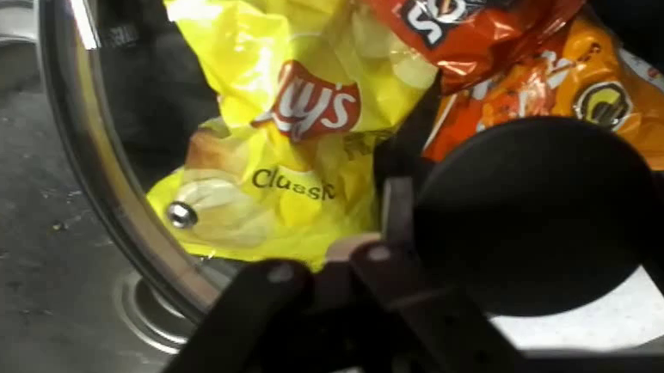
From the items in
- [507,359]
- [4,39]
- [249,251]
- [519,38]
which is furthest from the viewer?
[4,39]

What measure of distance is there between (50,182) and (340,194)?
0.34m

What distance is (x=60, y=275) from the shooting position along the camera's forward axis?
594mm

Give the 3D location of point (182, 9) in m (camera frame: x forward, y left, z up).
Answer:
(0.261, 0.060, 0.072)

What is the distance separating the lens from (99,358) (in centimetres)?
64.1

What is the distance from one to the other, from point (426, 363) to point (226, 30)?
0.20 m

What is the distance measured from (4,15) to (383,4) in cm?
22.0

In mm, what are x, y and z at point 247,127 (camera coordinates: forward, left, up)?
(273, 35, 25)

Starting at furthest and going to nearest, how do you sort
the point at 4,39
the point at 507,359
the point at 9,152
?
the point at 9,152
the point at 4,39
the point at 507,359

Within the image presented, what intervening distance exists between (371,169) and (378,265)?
18.9 centimetres

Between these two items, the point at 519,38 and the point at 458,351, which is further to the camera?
the point at 519,38

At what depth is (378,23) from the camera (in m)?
0.27

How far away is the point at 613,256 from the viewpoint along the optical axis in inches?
5.62

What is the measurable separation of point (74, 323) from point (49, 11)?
0.49 metres

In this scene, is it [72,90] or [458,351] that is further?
[72,90]

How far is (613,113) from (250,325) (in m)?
0.19

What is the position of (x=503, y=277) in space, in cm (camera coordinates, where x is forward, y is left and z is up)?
(14.8, -4.1, -2.2)

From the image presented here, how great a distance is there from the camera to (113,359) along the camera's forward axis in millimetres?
640

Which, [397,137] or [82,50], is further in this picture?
[397,137]

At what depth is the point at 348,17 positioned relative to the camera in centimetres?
26.6

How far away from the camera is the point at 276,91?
10.12 inches

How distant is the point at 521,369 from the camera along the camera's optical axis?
8.4 cm

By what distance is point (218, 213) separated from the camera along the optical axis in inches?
10.89
